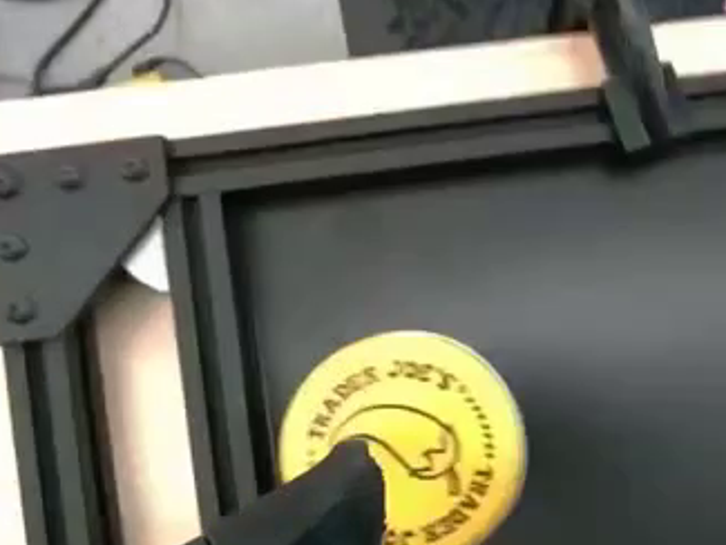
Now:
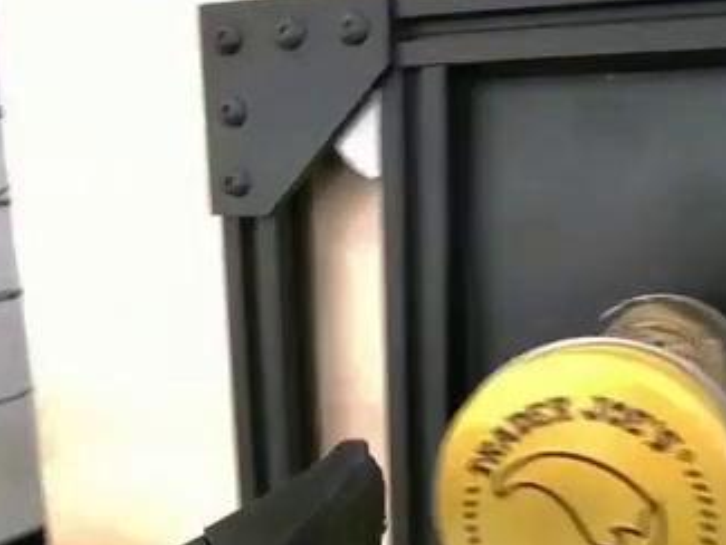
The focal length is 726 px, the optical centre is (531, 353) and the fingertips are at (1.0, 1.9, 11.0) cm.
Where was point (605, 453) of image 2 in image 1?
[406, 398]
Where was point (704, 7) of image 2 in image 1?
[418, 138]
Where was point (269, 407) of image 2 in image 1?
[67, 512]
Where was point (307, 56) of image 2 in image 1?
[87, 195]
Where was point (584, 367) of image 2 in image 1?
[382, 344]
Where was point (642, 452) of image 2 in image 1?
[432, 392]
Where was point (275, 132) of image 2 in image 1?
[58, 262]
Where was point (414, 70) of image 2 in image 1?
[192, 198]
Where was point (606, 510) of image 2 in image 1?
[415, 440]
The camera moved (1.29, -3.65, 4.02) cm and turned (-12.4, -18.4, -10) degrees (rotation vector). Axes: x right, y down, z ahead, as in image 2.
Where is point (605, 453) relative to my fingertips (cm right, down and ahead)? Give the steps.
In image 1: (406, 398)
Lens distortion: small
Without the rotation = (406, 398) rotated by (12.4, 18.4, 10) degrees = (649, 237)
Disparity in y = 237 - 453 = -216 px
Pixels from centre = 237 - 353 = -116 px
Depth = (focal length * move down - pixels from centre * move ahead) / disparity = (726 * (-3.65) - (-116) * 4.02) / (-216) = (-2649.9 - (-466.32)) / (-216) = -2183.58 / (-216) = 10.1 cm
Right of the camera = (x - centre x) * depth / focal length = (605 - 531) * 10.1 / 726 = 1.0 cm
Down from the camera = (y - centre y) * depth / focal length = (453 - 353) * 10.1 / 726 = 1.4 cm
Offset = (right, down, depth) - fingertips = (1.0, 1.4, 10.1) - (1.0, 1.9, 11.0) = (0.0, -0.5, -0.9) cm
Would the fingertips close on that exact spot? yes
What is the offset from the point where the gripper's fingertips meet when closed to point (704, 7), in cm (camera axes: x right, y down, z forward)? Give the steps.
In image 1: (418, 138)
Lens distortion: small
Without the rotation = (418, 138) rotated by (12.4, 18.4, 10) degrees = (712, -49)
Disparity in y = -49 - 7 = -56 px
Pixels from centre = -49 - 353 = -402 px
Depth = (focal length * move down - pixels from centre * move ahead) / disparity = (726 * (-3.65) - (-402) * 4.02) / (-56) = (-2649.9 - (-1616.04)) / (-56) = -1033.86 / (-56) = 18.5 cm
Right of the camera = (x - centre x) * depth / focal length = (704 - 531) * 18.5 / 726 = 4.4 cm
Down from the camera = (y - centre y) * depth / focal length = (7 - 353) * 18.5 / 726 = -8.8 cm
Offset = (right, down, depth) - fingertips = (4.4, -8.8, 18.5) - (1.0, 1.9, 11.0) = (3.4, -10.7, 7.5) cm
Would the fingertips close on that exact spot? no
